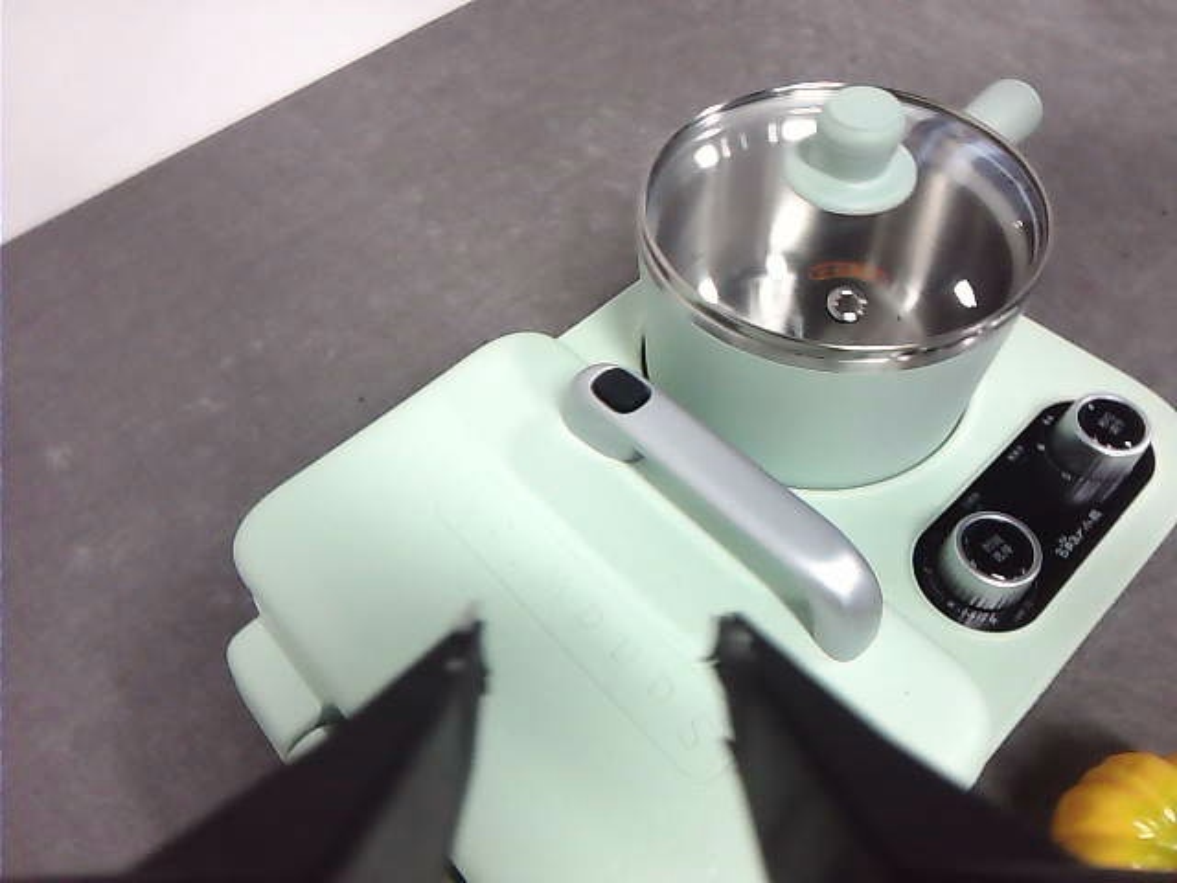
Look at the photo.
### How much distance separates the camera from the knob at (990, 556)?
31.8 centimeters

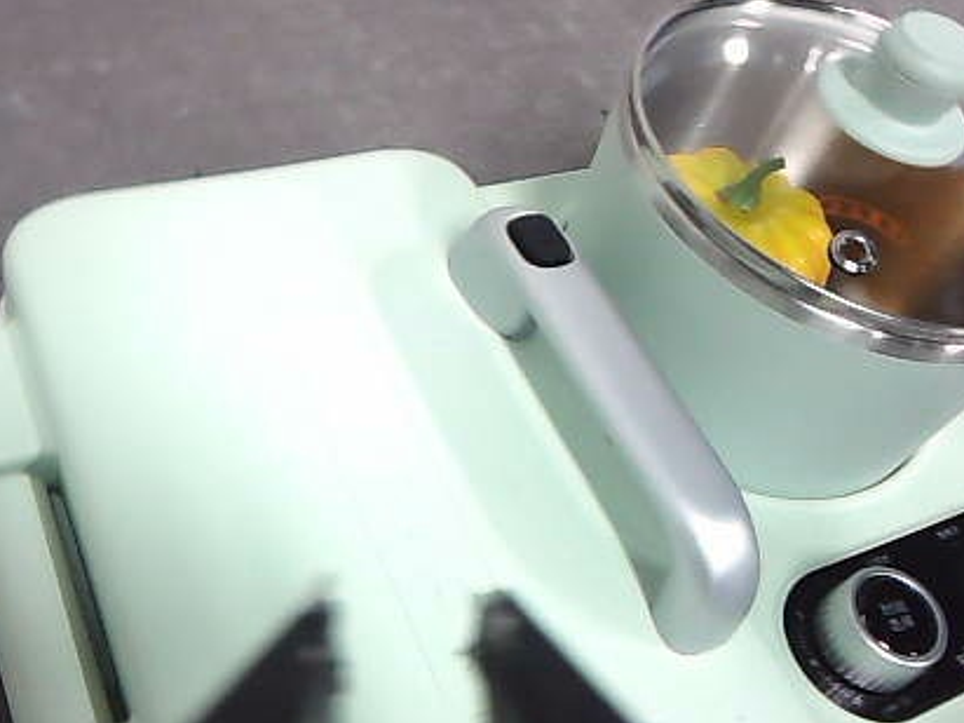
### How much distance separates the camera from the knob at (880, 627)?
32.1 centimeters

